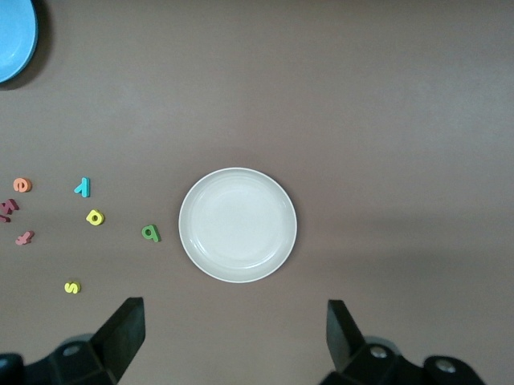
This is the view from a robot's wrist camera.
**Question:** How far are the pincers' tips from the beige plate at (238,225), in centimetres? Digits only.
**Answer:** 37.8

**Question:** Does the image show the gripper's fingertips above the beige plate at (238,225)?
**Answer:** no

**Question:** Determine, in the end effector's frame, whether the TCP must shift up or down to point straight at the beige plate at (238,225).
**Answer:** down

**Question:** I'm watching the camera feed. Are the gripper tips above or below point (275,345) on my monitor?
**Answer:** above

